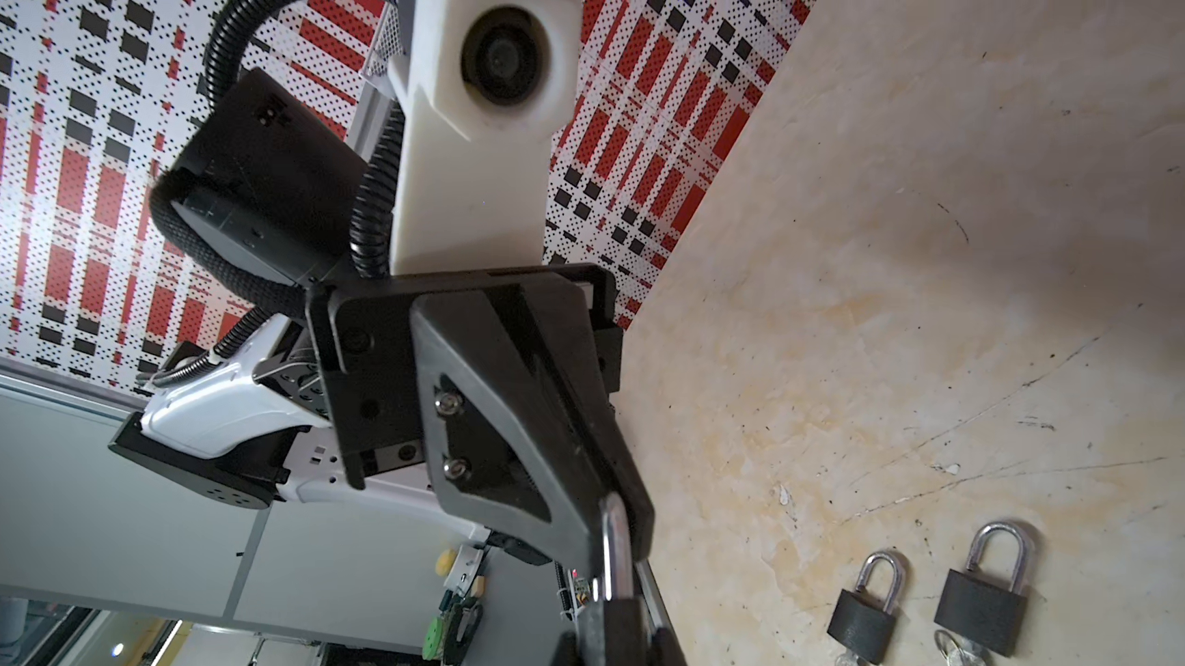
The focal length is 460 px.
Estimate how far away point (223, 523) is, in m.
0.787
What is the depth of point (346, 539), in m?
0.867
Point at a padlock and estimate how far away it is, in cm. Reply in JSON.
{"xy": [611, 660], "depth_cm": 7.6}
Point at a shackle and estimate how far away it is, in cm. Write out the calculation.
Pixel: (615, 544)
Edges: (616, 494), (617, 597)
Apparent size = √((617 - 616)² + (597 - 494)²) = 103 px
Actual size ≈ 1.9 cm
Depth = focal length · actual size / apparent size = 460 · 1.9 / 103 = 8.5 cm
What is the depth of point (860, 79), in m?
0.458
